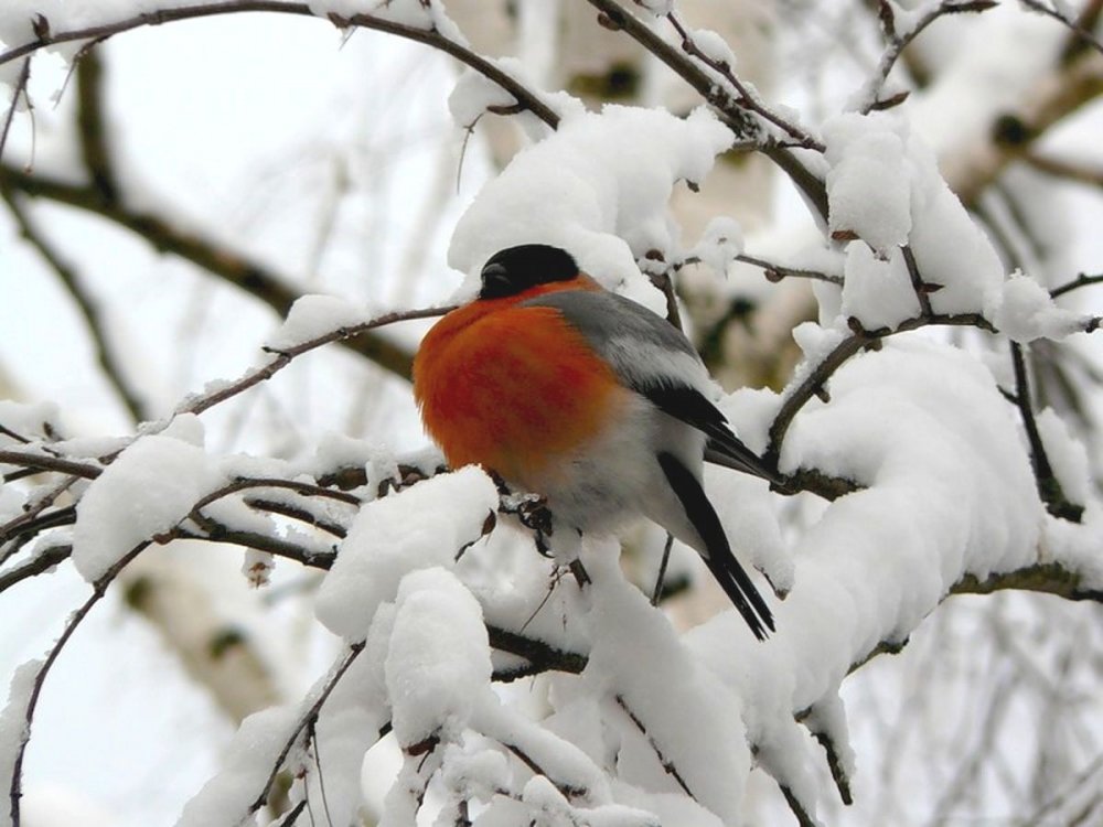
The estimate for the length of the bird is 6 inches.
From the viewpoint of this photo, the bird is 26 inches away.
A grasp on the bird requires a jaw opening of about 3 inches.
